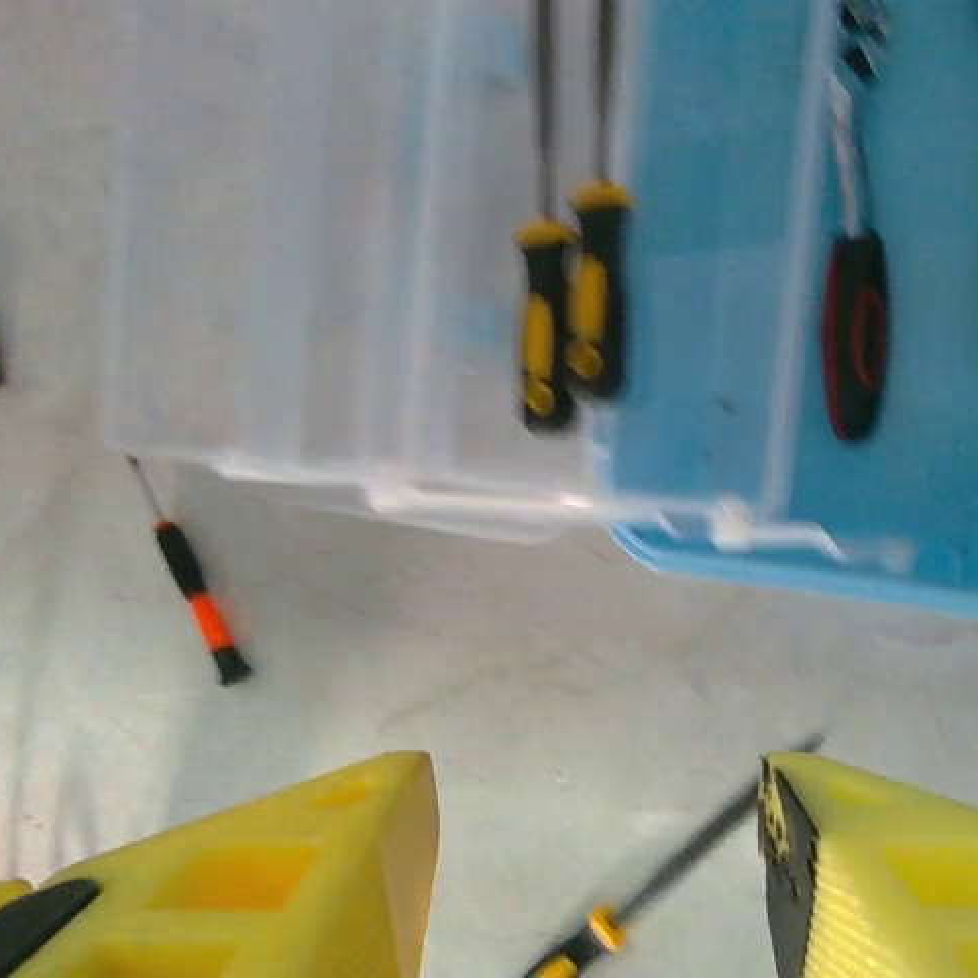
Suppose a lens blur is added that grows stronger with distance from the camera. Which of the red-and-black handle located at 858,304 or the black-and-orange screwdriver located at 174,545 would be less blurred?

the red-and-black handle

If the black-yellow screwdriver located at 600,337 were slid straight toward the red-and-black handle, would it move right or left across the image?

right

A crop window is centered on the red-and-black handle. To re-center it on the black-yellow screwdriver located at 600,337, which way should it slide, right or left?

left

